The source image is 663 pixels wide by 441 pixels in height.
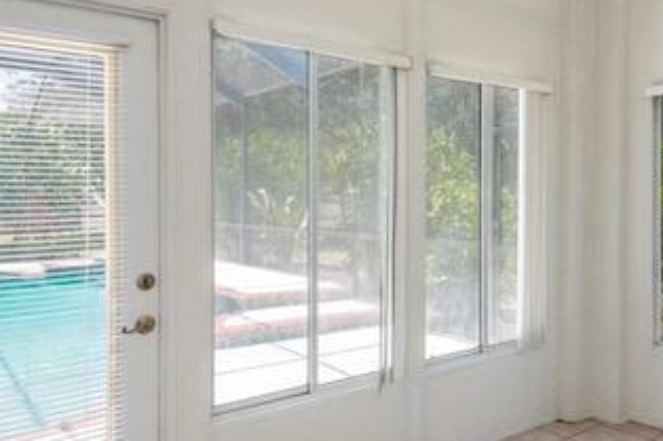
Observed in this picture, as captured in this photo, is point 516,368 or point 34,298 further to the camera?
point 516,368

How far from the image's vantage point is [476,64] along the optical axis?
140 inches

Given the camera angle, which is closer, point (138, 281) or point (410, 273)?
point (138, 281)

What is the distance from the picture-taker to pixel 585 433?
3803 mm

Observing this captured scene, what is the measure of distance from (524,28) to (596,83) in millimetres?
683

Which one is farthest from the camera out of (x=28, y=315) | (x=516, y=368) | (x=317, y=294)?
(x=516, y=368)

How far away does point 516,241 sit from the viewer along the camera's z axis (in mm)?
3897

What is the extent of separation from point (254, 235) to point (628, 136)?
2510mm

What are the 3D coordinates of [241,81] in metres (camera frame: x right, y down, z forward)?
(-0.37, -0.61, 2.90)

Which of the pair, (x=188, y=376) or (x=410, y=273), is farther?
(x=410, y=273)

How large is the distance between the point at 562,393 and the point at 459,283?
116 cm

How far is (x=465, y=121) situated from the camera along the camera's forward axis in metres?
3.64

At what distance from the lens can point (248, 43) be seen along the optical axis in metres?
2.90

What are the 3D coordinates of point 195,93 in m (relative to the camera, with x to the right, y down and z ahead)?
(-0.53, -0.52, 2.75)

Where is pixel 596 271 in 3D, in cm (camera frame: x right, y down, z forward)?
(176, 34, 405)

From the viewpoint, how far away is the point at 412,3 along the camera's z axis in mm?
3303

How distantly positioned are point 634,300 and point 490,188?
1223 mm

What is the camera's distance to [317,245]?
3.13m

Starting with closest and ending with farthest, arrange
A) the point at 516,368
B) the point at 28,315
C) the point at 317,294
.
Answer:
the point at 28,315
the point at 317,294
the point at 516,368

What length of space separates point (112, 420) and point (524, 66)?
283cm

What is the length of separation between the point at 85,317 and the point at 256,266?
2.27 ft

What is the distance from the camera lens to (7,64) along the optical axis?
2445mm

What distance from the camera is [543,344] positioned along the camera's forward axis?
399 cm
